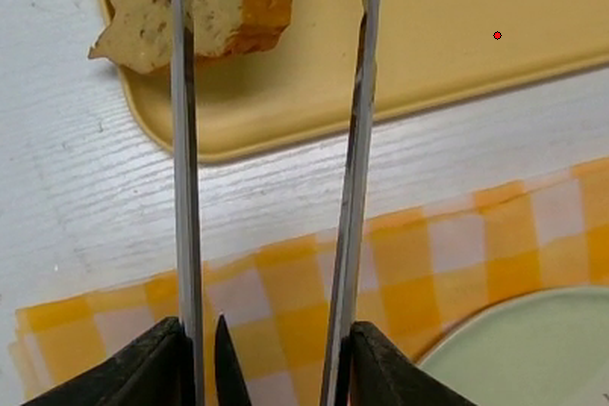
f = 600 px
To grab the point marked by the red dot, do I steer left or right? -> Right.
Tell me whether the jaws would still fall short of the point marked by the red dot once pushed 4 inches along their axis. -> Yes.
